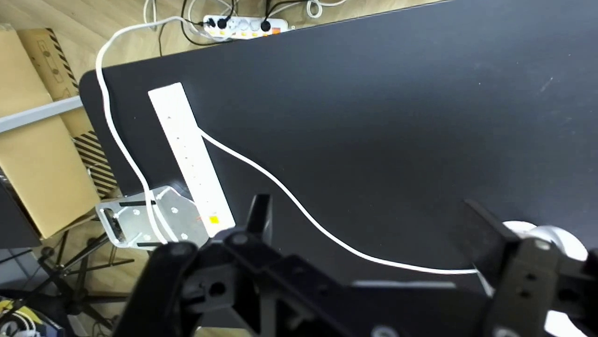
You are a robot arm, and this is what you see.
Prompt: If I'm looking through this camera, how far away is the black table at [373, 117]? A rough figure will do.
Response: 0.60 meters

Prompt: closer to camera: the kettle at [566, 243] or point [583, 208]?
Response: the kettle at [566, 243]

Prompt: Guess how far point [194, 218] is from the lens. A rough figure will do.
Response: 0.76 meters

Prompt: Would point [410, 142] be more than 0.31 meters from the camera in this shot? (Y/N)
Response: Y

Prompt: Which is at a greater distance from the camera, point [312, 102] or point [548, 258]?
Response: point [312, 102]

